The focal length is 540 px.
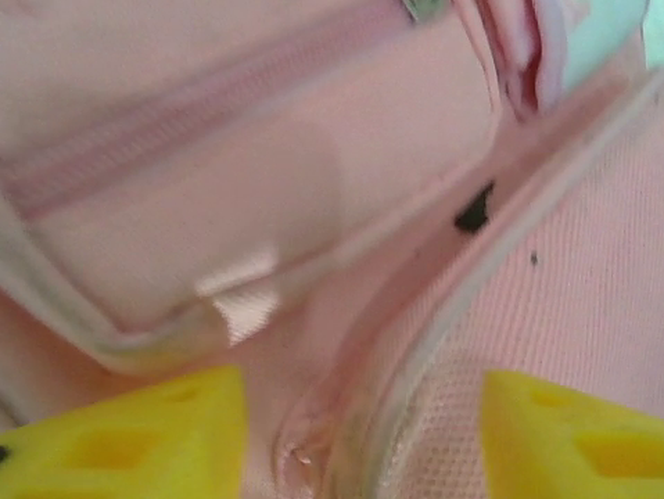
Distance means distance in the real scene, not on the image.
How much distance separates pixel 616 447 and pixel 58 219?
89 millimetres

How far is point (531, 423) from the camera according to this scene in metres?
0.072

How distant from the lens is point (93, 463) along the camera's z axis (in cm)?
7.3

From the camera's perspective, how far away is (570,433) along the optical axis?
0.069 metres

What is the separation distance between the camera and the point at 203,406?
0.078 m

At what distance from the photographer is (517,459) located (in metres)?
0.076

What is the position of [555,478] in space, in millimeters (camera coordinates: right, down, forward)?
(26, 26, 62)

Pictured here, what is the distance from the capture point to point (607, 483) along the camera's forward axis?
0.194 ft

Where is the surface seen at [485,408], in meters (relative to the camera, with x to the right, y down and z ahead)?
(0.026, 0.027, 0.093)

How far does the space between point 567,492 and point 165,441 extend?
4.8 centimetres

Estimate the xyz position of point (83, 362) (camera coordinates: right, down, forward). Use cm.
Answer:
(-4.3, 2.0, 9.8)

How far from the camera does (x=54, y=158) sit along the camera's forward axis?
0.089 m

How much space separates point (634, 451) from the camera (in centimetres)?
7.0

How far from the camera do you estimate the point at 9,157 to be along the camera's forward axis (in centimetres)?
8.6
